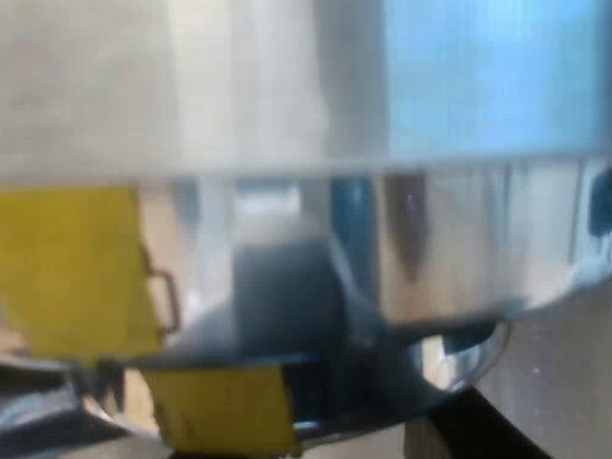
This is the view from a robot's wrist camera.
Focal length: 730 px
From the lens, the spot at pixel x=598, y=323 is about 15.2 cm away.
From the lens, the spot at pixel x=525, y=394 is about 15.6 cm away.
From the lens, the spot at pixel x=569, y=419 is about 15.8 cm away.
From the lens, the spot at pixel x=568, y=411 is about 15.7 cm away.
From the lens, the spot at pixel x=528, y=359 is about 15.4 cm away.
